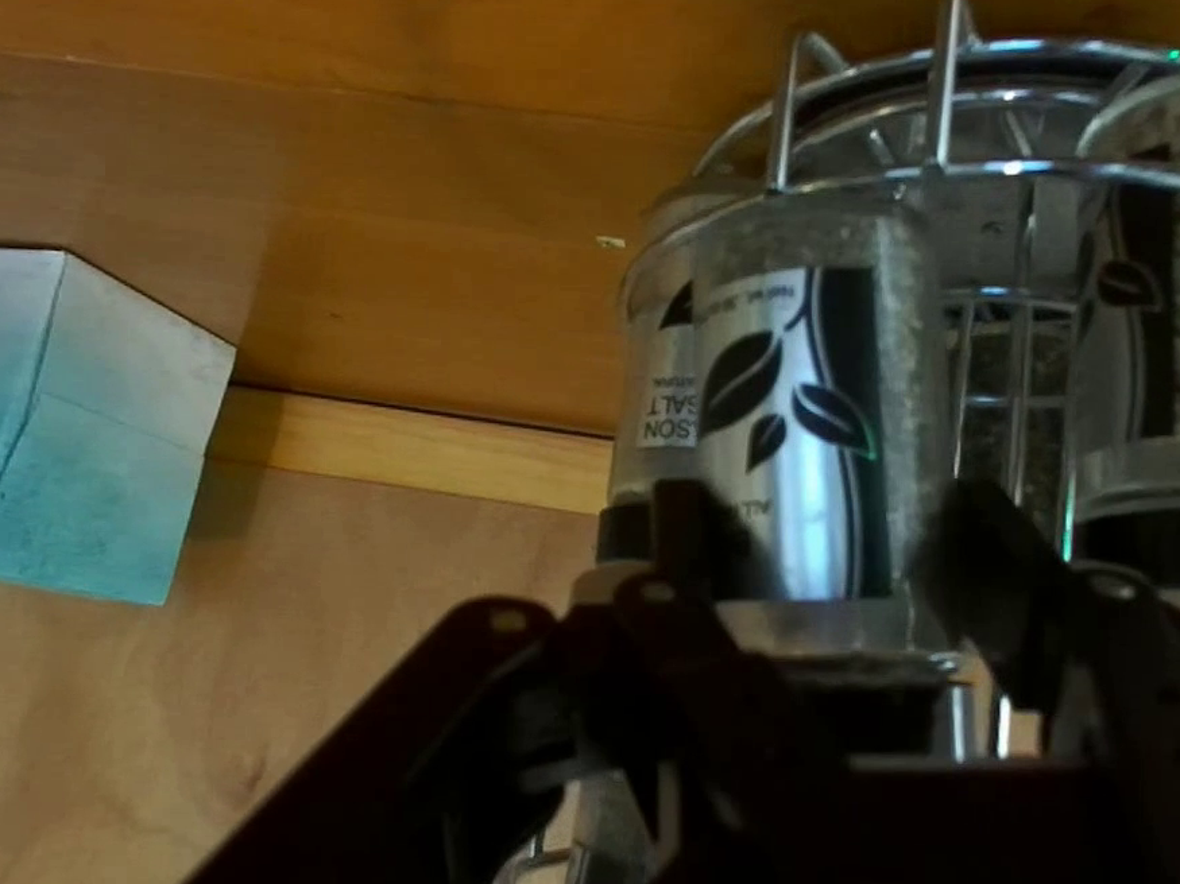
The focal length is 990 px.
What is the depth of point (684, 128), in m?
0.234
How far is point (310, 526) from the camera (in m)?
0.527
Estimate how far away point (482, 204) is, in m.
0.290
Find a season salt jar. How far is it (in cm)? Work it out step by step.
Location: (815, 272)
Endpoints: (814, 195), (829, 599)
Size in pixels = sqrt((829 - 814)^2 + (599 - 195)^2) = 404 px
Physical size ≈ 6.5 cm
Depth = focal length * physical size / size in pixels = 990 * 6.5 / 404 = 15.9 cm
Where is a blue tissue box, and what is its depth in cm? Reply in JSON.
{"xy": [18, 391], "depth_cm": 39.2}
